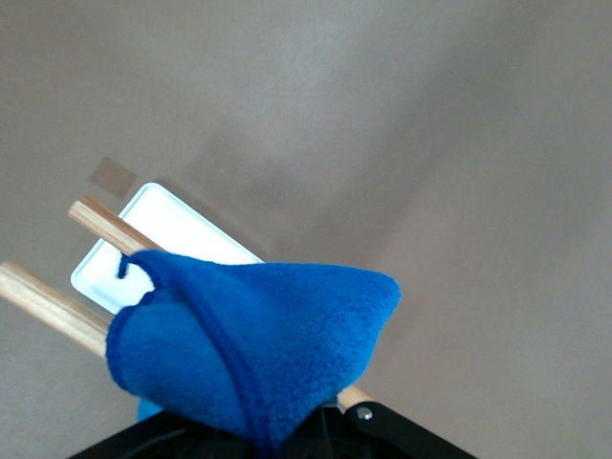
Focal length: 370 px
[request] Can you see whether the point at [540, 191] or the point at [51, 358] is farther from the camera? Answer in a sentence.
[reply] Measured from the camera, the farther of the point at [540, 191] and the point at [51, 358] is the point at [540, 191].
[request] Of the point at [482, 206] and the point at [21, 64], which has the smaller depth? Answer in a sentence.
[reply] Looking at the point at [482, 206] and the point at [21, 64], the camera sits closer to the point at [21, 64].
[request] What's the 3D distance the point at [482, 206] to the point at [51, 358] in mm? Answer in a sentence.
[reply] The segment joining the point at [482, 206] and the point at [51, 358] has a length of 403 mm.
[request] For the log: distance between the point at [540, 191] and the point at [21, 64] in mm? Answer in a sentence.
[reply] The direct distance between the point at [540, 191] and the point at [21, 64] works out to 473 mm.
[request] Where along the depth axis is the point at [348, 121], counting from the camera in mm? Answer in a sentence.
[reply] The camera sees the point at [348, 121] at a depth of 332 mm.
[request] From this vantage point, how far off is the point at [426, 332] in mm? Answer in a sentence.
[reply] Relative to the camera, the point at [426, 332] sits at a depth of 356 mm.
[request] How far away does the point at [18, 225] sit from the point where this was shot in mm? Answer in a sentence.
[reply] The point at [18, 225] has a depth from the camera of 287 mm.
